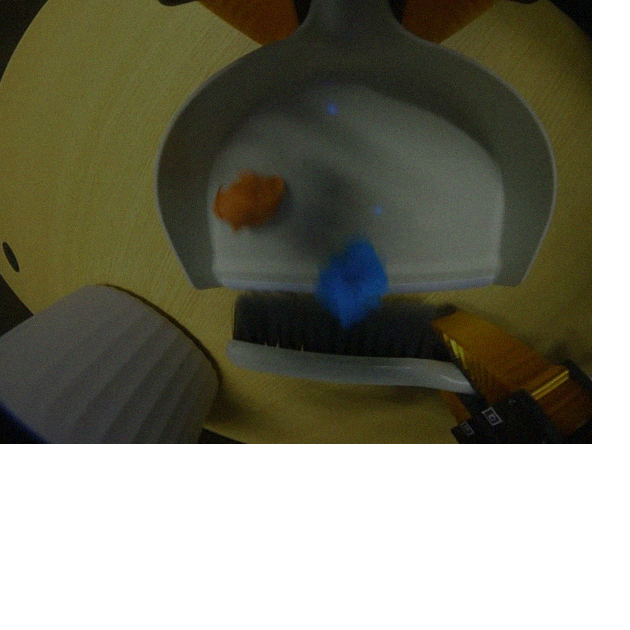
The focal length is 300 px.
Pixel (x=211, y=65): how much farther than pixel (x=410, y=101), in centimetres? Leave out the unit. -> 2
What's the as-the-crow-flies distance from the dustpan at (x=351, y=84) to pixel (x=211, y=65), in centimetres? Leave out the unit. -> 9
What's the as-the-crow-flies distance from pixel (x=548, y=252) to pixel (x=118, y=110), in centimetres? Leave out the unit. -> 36
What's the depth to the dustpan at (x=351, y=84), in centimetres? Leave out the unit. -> 14
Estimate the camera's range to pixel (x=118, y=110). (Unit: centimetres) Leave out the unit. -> 18
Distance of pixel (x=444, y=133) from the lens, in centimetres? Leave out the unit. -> 14
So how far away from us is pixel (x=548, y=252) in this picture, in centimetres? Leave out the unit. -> 18
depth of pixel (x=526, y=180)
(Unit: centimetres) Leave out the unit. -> 12
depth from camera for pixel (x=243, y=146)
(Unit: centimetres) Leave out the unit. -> 16
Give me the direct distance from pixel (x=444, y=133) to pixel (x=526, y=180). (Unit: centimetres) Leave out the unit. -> 6
